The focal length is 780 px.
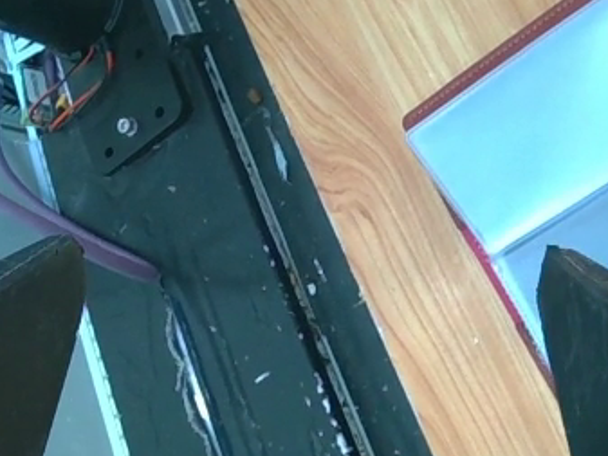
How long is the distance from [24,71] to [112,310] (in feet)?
0.565

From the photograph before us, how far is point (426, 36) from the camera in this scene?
1.112ft

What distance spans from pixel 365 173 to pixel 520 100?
0.280 feet

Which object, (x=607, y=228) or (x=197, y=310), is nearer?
(x=607, y=228)

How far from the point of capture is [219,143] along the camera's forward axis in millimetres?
397

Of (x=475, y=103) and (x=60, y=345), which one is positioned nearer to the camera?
(x=60, y=345)

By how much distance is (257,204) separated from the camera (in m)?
0.386

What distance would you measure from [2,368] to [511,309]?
22.5 cm

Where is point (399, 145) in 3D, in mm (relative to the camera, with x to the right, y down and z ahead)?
(43, -37, 342)

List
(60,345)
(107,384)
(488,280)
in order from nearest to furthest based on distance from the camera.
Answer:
(60,345)
(488,280)
(107,384)

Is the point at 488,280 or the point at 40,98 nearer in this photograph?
the point at 488,280

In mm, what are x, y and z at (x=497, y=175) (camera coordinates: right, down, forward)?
(76, -21, 299)

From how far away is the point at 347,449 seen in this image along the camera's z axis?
13.51 inches

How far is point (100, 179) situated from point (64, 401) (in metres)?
0.123

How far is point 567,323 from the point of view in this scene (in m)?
0.129

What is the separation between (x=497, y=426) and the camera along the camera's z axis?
307mm

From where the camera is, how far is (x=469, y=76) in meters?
0.316

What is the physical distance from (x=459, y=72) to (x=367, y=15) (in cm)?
5.7

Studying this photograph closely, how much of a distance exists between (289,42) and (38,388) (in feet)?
0.914

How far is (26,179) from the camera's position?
0.474m

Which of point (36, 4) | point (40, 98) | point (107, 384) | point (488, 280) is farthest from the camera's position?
point (40, 98)

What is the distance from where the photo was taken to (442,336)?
12.70 inches

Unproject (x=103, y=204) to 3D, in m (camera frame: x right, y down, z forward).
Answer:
(-0.110, -0.014, 0.434)
